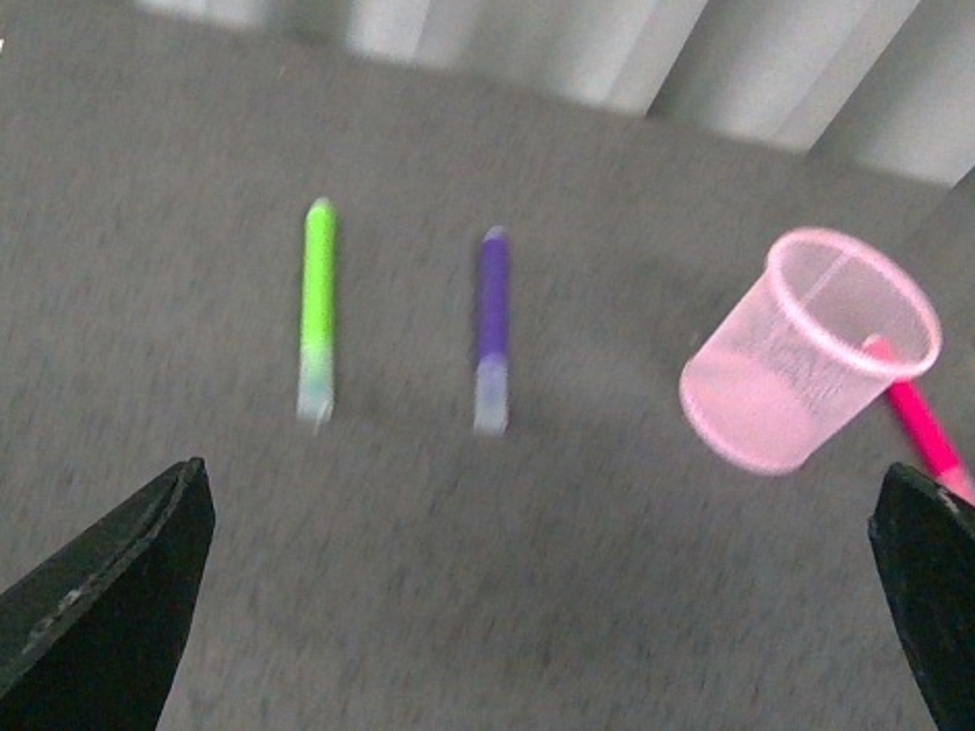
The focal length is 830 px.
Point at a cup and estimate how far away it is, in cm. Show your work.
Position in the image: (785, 371)
Edges: (711, 446), (894, 263)
Size in pixels = √((894 - 711)² + (446 - 263)²) = 259 px
Physical size ≈ 13.1 cm
Depth = focal length · physical size / size in pixels = 830 · 13.1 / 259 = 42.0 cm
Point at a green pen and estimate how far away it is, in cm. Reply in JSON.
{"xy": [321, 222], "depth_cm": 44.4}
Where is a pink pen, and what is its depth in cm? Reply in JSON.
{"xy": [913, 413], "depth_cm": 49.1}
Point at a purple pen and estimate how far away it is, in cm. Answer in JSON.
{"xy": [491, 315], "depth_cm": 44.2}
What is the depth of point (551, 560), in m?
0.359
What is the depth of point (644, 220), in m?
0.559
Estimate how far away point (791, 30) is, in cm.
61.3
